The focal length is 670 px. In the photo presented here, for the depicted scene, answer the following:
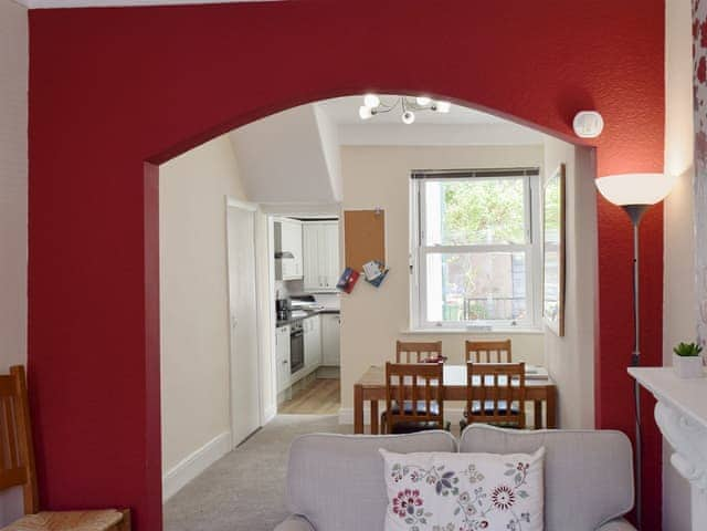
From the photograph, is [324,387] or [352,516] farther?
[324,387]

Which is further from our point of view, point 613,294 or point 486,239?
point 486,239

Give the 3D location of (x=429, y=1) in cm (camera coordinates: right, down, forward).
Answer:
(31, -108, 275)

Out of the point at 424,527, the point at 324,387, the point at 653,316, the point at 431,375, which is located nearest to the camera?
the point at 424,527

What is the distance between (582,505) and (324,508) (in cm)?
89

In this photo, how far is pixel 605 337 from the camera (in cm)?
270

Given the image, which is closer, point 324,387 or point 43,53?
point 43,53

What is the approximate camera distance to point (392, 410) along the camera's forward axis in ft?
14.1

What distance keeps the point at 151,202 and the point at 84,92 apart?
0.55 meters

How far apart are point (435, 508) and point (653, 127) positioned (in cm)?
169

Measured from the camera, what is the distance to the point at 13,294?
112 inches

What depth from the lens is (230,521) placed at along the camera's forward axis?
12.9 feet

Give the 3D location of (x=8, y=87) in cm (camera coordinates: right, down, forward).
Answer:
(-145, -74, 282)

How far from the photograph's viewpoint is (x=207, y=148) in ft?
16.5

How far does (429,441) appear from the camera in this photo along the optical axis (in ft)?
7.97

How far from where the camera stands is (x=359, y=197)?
241 inches

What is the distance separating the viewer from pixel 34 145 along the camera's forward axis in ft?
9.59

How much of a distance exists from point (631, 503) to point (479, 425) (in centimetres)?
57

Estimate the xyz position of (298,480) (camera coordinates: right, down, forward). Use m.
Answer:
(-0.19, 0.76, 2.39)

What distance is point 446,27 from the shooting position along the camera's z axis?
2746 mm

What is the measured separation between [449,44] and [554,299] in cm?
215

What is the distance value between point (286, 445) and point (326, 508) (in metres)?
3.27

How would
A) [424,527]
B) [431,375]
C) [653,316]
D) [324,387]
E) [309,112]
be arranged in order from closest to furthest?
1. [424,527]
2. [653,316]
3. [431,375]
4. [309,112]
5. [324,387]
